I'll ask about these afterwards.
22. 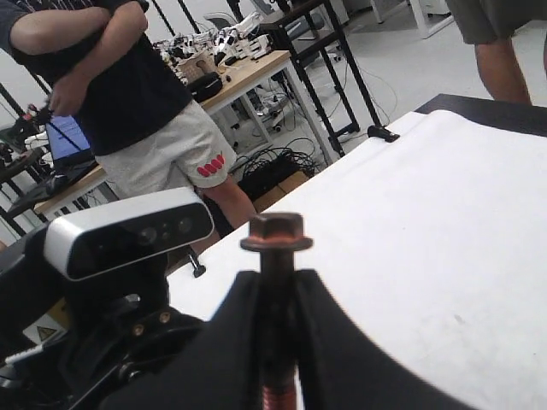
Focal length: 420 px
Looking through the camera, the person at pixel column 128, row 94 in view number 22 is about 1.20 m away.
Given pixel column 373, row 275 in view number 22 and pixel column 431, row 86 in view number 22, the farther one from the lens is pixel column 431, row 86 in view number 22.
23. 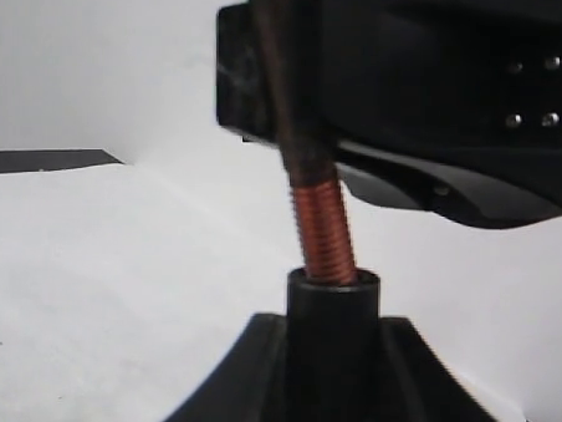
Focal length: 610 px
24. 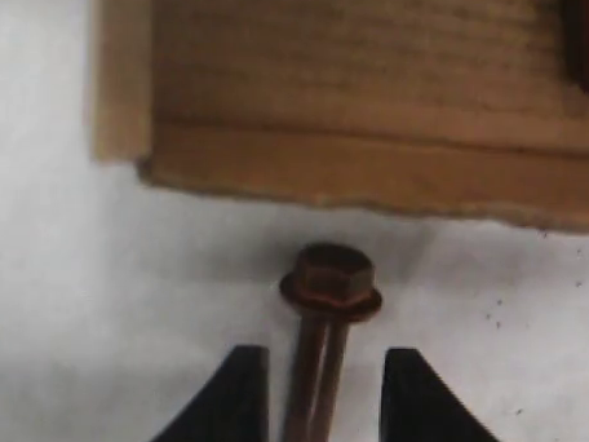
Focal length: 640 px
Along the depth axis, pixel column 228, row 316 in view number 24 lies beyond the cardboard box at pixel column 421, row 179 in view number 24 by 0.02 m.
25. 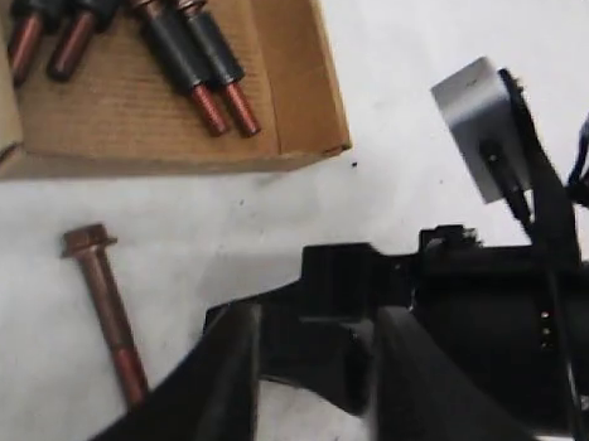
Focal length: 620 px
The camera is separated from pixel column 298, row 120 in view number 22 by 3.15 m.
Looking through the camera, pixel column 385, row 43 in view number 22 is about 3.67 m away.
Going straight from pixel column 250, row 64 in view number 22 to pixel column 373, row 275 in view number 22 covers 1.65 m.
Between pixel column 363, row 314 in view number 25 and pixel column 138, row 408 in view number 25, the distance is 0.10 m.
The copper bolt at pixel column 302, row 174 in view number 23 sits 0.10 m from the camera.
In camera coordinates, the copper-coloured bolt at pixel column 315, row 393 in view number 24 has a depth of 0.13 m.
